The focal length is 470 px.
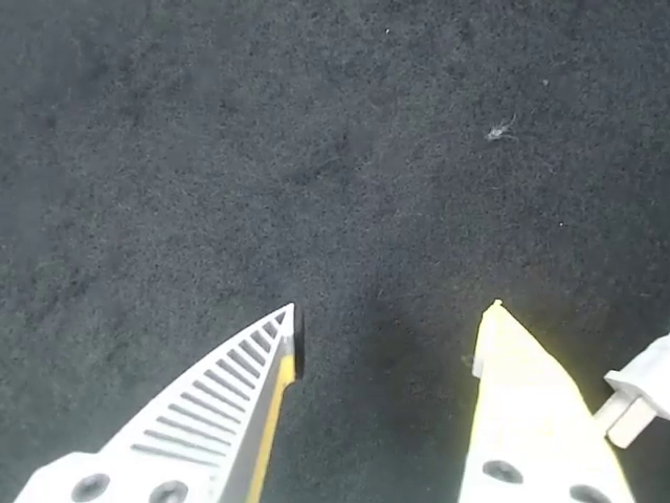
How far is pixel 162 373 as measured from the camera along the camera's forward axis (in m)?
0.17

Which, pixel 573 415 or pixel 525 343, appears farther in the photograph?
pixel 525 343

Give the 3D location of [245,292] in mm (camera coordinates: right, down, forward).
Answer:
(-27, 17, 166)

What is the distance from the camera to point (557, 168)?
0.16m

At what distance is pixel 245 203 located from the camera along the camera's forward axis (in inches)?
6.66

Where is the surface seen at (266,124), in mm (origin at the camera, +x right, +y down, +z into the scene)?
(-21, -44, 171)

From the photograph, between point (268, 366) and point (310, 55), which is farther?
point (310, 55)

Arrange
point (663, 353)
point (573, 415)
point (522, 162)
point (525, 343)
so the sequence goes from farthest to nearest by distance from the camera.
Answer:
point (522, 162)
point (663, 353)
point (525, 343)
point (573, 415)

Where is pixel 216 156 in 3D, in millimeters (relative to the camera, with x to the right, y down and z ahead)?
(-39, -32, 172)

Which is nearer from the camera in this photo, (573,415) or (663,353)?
(573,415)

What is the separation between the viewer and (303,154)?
169 mm

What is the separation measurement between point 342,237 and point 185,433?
9.5 centimetres

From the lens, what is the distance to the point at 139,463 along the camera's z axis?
0.245ft

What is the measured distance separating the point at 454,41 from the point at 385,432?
13.7 cm

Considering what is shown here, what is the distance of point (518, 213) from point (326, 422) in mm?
96

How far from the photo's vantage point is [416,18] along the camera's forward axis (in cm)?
17.1

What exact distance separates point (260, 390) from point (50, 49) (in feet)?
0.52

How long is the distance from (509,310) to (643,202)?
0.06 meters

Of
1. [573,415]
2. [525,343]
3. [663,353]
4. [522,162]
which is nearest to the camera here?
[573,415]

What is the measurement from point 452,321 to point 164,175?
113 millimetres

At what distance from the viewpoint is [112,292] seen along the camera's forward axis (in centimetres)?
16.9

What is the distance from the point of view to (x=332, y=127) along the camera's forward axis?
0.557ft

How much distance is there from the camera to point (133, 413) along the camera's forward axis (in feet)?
0.54
